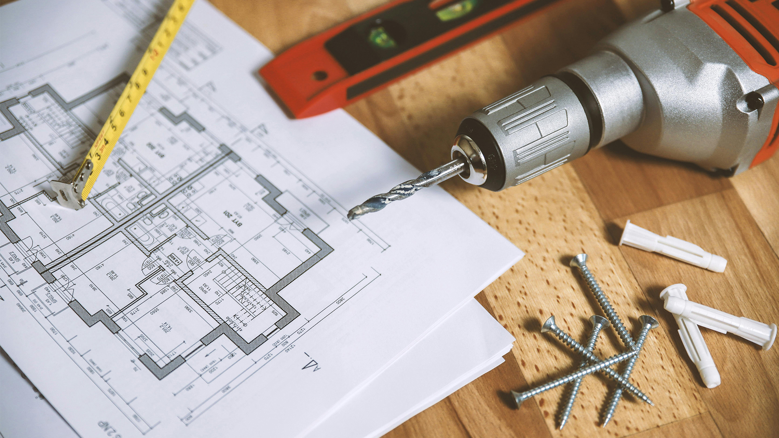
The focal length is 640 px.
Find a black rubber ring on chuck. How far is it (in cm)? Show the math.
Position in the image: (586, 104)
Endpoints: (570, 72), (600, 140)
Size in pixels = sqrt((600 - 570)^2 + (140 - 72)^2) = 74 px
True size: about 3.6 cm
Depth = focal length * true size / size in pixels = 640 * 3.6 / 74 = 31.1 cm
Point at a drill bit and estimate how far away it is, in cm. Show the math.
Position in the image: (409, 188)
Endpoints: (347, 216), (467, 161)
Size in pixels = sqrt((467 - 347)^2 + (216 - 161)^2) = 132 px
True size: about 6.3 cm
Depth = focal length * true size / size in pixels = 640 * 6.3 / 132 = 30.5 cm
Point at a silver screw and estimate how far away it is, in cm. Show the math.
Position in the image: (572, 376)
Endpoints: (514, 398), (637, 351)
Size in pixels = sqrt((637 - 514)^2 + (398 - 351)^2) = 132 px
True size: about 6.0 cm
Depth = focal length * true size / size in pixels = 640 * 6.0 / 132 = 29.1 cm
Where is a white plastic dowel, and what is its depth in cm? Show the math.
Position in the image: (672, 248)
Endpoints: (622, 231), (726, 264)
Size in pixels = sqrt((726 - 622)^2 + (264 - 231)^2) = 109 px
True size: about 5.5 cm
Depth = focal length * true size / size in pixels = 640 * 5.5 / 109 = 32.3 cm
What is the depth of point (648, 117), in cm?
32.5
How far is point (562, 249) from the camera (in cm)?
33.0
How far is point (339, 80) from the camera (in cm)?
36.3
